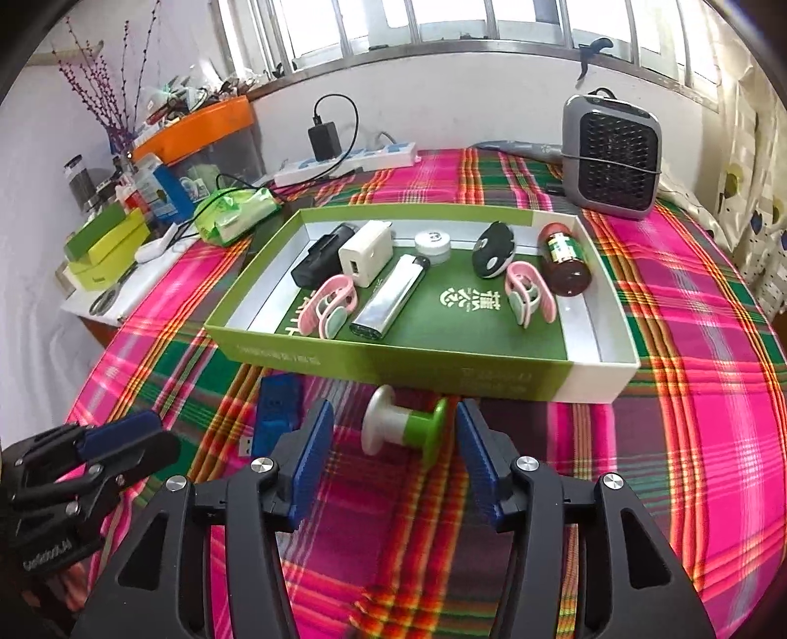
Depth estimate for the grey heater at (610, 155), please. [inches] Approximately 8.1 in.
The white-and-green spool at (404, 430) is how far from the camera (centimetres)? Its depth is about 12.3 cm.
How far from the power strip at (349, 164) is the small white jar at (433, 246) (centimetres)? Looks like 32.7 cm.
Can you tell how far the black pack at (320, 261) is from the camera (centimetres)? That's 21.4 cm.
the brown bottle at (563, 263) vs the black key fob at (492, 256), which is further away I think the black key fob.
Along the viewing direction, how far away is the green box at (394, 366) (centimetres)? The green box at (394, 366) sits about 14.3 cm away.
